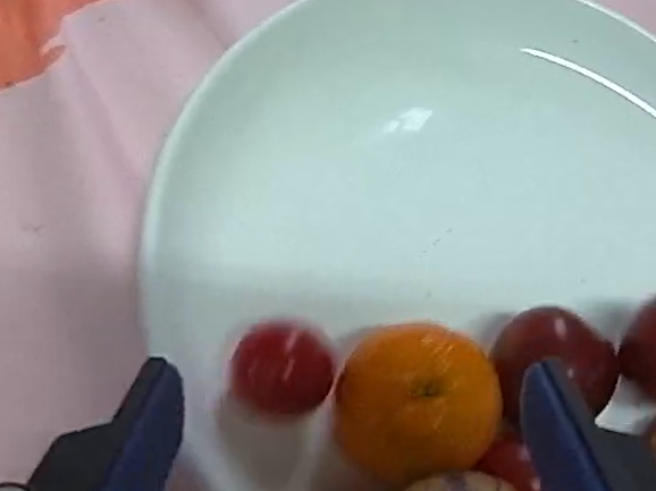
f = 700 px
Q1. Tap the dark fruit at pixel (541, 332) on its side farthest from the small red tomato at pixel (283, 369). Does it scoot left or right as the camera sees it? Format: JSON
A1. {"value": "left"}

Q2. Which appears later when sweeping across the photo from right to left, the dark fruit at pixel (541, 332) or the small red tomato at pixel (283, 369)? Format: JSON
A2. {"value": "the small red tomato"}

